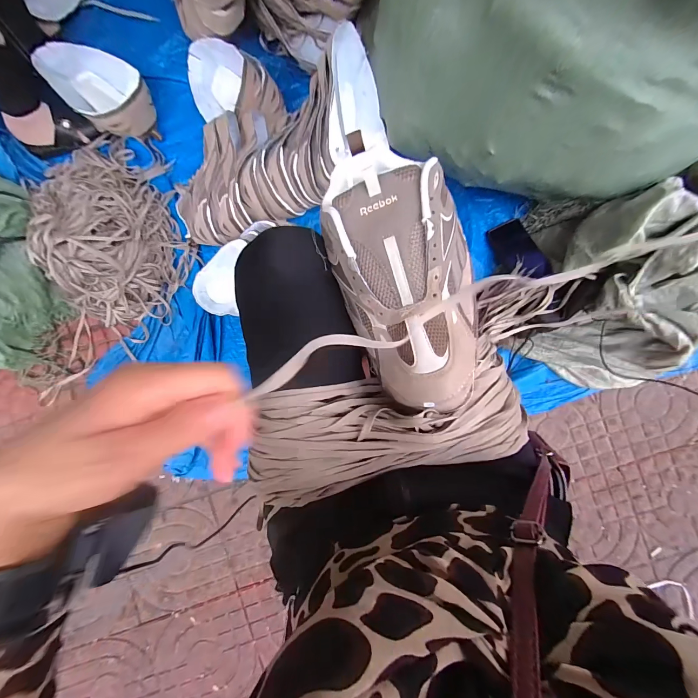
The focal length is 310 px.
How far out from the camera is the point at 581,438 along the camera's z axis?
76.0 cm

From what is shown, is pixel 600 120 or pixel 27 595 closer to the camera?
pixel 27 595

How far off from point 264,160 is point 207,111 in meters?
0.292

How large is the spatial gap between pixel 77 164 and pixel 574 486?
4.727 ft

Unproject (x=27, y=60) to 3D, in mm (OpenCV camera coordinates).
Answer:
(-673, -605, 643)

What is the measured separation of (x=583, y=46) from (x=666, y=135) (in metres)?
0.258

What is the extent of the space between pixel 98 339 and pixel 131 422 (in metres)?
0.870

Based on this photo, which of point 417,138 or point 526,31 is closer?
point 526,31

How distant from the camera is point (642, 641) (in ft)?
0.465

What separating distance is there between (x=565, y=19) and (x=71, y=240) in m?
0.914

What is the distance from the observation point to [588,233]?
0.628 m

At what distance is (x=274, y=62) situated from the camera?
75.6 cm

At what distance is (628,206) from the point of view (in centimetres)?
58.1

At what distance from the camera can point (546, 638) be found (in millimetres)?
152

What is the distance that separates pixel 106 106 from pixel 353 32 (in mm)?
607

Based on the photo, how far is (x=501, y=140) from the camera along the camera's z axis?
536 mm

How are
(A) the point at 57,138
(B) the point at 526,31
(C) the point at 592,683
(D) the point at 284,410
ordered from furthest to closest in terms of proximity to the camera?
(A) the point at 57,138
(B) the point at 526,31
(D) the point at 284,410
(C) the point at 592,683

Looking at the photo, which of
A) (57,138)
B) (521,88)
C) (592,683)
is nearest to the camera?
(592,683)

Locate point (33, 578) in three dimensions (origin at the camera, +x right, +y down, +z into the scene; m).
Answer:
(-0.176, 0.128, 0.171)

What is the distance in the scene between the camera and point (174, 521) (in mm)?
789

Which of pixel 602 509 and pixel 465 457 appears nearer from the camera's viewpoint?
pixel 465 457

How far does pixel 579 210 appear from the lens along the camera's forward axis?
27.28 inches

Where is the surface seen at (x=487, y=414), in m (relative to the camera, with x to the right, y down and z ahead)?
(0.140, 0.066, 0.311)
